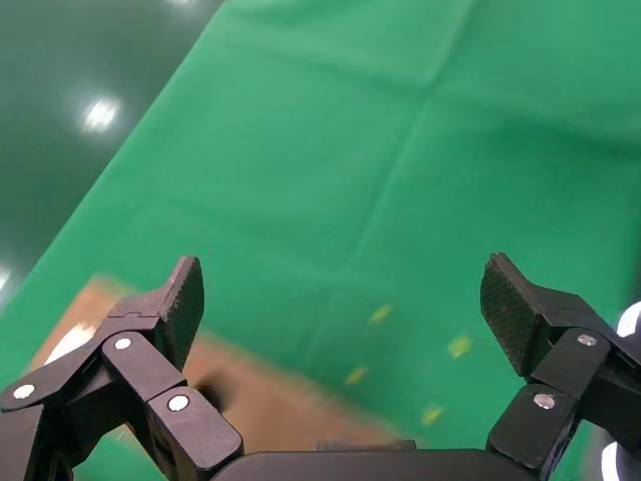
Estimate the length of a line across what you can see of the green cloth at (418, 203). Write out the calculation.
Physical size: about 59.2 cm
Edges: (111, 162), (640, 234)
Apparent size = sqrt((640 - 111)^2 + (234 - 162)^2) = 534 px
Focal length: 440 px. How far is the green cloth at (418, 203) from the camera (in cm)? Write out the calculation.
Depth = focal length * physical size / apparent size = 440 * 59.2 / 534 = 48.8 cm
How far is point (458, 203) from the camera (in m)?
0.484
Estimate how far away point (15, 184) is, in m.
0.507
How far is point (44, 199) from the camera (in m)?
0.499
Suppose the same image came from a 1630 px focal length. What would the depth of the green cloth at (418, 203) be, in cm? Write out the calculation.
Depth = focal length * physical size / apparent size = 1630 * 59.2 / 534 = 180.7 cm
